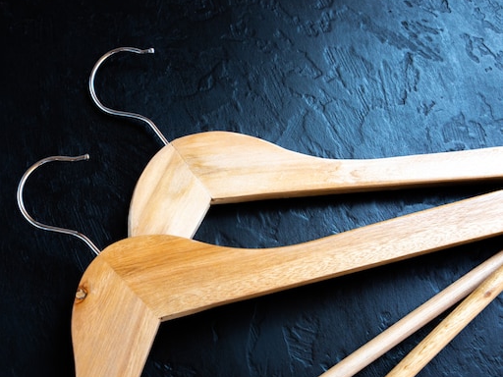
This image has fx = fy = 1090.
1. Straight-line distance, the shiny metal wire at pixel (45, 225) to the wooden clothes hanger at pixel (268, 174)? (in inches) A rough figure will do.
5 in
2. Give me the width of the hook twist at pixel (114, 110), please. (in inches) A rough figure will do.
2 in
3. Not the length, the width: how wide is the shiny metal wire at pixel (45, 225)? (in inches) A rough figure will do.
2 in
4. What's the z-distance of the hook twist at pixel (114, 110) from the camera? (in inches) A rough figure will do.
26 in
